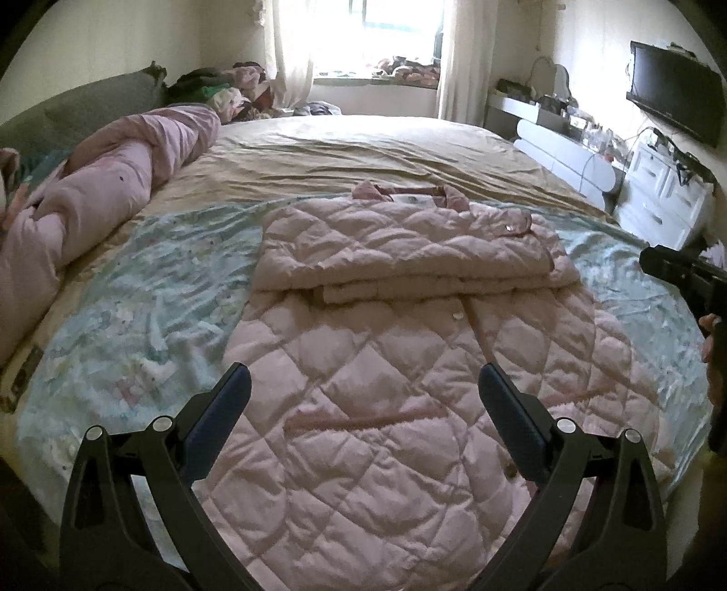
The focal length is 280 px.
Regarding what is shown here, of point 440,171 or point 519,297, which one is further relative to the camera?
point 440,171

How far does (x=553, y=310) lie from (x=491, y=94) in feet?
9.374

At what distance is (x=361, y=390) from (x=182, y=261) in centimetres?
41.0

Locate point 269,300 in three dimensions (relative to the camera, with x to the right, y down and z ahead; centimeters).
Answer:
(-11.4, 1.3, 32.8)

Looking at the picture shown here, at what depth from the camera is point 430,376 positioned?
0.258 metres

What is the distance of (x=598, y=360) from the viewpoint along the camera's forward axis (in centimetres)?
26.1

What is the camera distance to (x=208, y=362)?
0.290 metres

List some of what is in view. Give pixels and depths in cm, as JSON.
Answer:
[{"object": "pink coat", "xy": [386, 364], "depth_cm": 26.7}, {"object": "bed", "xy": [432, 146], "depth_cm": 95.3}]

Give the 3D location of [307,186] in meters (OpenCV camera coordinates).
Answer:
(-0.135, -0.251, 0.638)

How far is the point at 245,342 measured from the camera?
0.273 m

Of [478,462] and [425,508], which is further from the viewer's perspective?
[478,462]

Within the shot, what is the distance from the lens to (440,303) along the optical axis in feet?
1.118

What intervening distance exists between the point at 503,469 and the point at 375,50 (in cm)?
332.9

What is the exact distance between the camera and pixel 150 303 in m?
0.360

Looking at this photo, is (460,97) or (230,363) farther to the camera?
(460,97)

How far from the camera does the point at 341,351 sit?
0.277 metres

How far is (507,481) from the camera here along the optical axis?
0.175m

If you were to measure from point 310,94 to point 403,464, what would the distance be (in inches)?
112.79
